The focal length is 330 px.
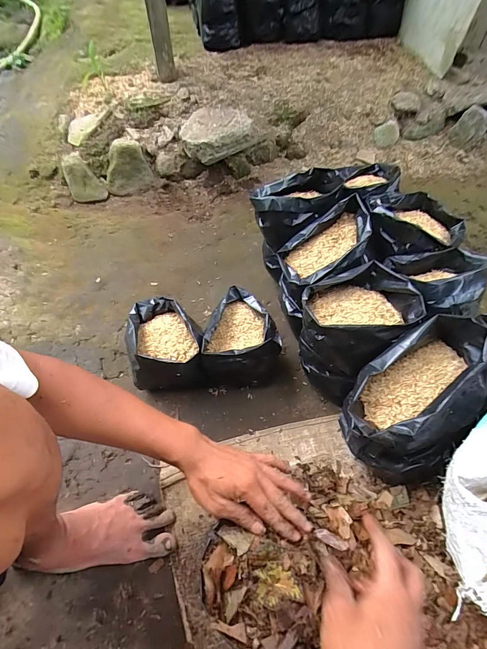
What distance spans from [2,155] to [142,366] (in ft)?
2.668

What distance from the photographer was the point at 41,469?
8.19 inches

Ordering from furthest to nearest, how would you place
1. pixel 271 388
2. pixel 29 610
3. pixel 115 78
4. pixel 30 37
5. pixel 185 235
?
pixel 30 37 → pixel 115 78 → pixel 185 235 → pixel 271 388 → pixel 29 610

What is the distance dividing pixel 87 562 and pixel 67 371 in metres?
0.277

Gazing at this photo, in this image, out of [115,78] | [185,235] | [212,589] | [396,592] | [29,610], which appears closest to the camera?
[396,592]

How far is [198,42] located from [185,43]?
4.7 cm

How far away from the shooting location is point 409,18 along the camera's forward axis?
1108 mm

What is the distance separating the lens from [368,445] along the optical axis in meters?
0.465

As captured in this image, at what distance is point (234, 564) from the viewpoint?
34.3cm

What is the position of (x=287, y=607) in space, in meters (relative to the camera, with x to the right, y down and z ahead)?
(0.047, 0.301, 0.320)

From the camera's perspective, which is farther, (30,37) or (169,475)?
(30,37)

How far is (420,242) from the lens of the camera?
57.7 centimetres

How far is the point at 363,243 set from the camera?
1.802 feet

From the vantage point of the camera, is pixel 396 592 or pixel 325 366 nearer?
pixel 396 592

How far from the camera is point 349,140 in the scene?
39.38 inches

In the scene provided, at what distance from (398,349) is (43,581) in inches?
23.22

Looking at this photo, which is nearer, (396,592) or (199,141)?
(396,592)

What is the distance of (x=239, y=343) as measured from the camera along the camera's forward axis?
1.913 feet

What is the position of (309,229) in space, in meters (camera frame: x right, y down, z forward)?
(0.119, -0.168, 0.610)

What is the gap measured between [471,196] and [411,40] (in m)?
0.570

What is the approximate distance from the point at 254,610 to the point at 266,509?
0.095m

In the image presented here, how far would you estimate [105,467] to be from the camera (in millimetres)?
534

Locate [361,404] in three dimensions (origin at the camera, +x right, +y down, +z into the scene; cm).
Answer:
(16.6, 11.5, 45.3)
